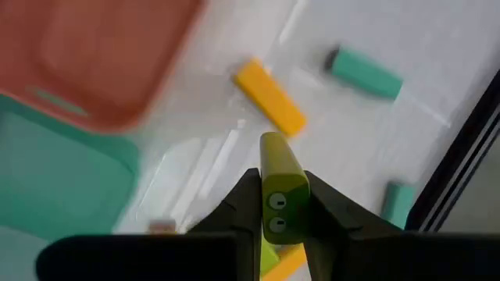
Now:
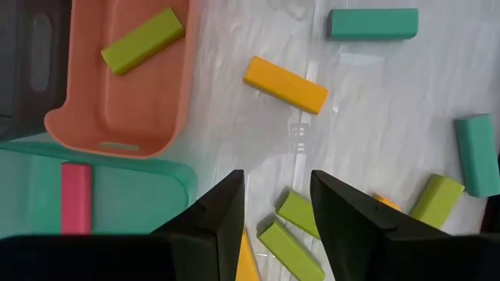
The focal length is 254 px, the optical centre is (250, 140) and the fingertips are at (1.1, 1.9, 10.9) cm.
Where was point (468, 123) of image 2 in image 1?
[398, 189]
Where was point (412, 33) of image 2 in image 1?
[393, 95]
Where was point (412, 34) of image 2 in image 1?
[392, 99]
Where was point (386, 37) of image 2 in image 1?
[372, 90]
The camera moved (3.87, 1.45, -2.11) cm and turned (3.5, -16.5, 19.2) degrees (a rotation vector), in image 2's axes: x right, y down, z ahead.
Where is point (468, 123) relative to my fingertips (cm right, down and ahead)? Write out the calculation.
Match in image 1: (398, 189)
Lens distortion: small
Without the rotation = (398, 189) rotated by (-3.5, 16.5, -19.2) degrees = (535, 140)
Parallax in x = 535 − 468 = 67 px
Pixels from centre = 535 − 250 = 285 px
Depth = (focal length × move right − pixels from centre × move ahead) ÷ parallax = (254 × 3.87 − 285 × (-2.11)) ÷ 67 = (982.98 − (-601.35)) ÷ 67 = 1584.33 ÷ 67 = 23.6 cm
Right of the camera ≈ 20.6 cm
Down from the camera ≈ -1.6 cm
Offset = (right, down, depth) − fingertips = (20.6, -1.6, 23.6) − (1.1, 1.9, 10.9) = (19.5, -3.5, 12.7) cm
Between the fingers? no
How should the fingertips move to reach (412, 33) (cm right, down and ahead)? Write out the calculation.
Match in image 1: (393, 95)
Lens distortion: small
Without the rotation = (393, 95) rotated by (-3.5, 16.5, -19.2) degrees = (478, 34)
Parallax in x = 478 − 412 = 66 px
Pixels from centre = 478 − 250 = 228 px
Depth = (focal length × move right − pixels from centre × move ahead) ÷ parallax = (254 × 3.87 − 228 × (-2.11)) ÷ 66 = (982.98 − (-481.08)) ÷ 66 = 1464.06 ÷ 66 = 22.2 cm
Right of the camera ≈ 14.4 cm
Down from the camera ≈ -9.4 cm
Offset = (right, down, depth) − fingertips = (14.4, -9.4, 22.2) − (1.1, 1.9, 10.9) = (13.3, -11.3, 11.3) cm
Between the fingers? no
